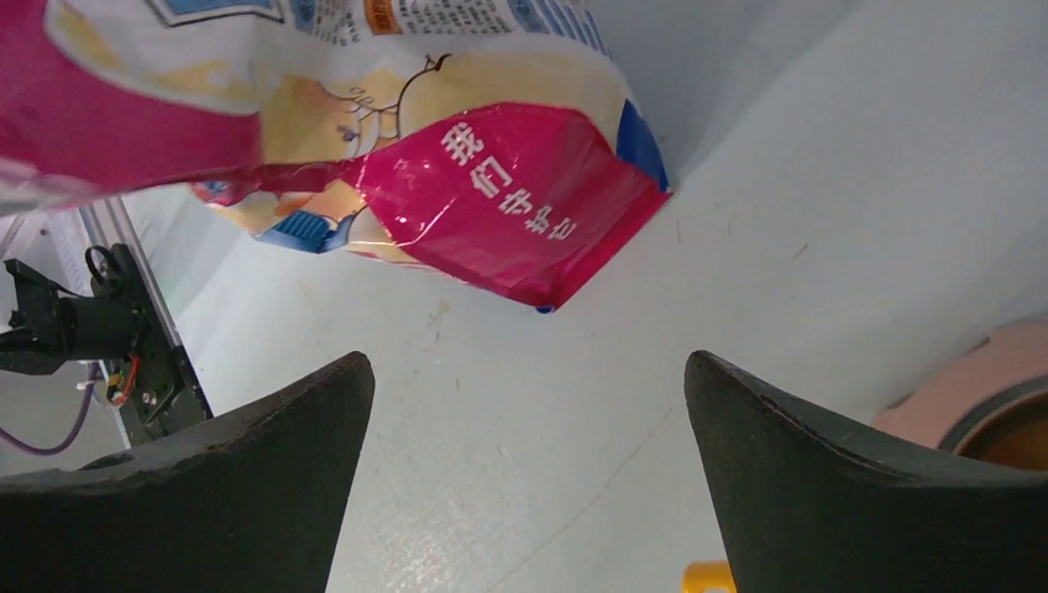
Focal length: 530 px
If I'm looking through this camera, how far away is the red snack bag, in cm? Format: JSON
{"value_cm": 20.4}
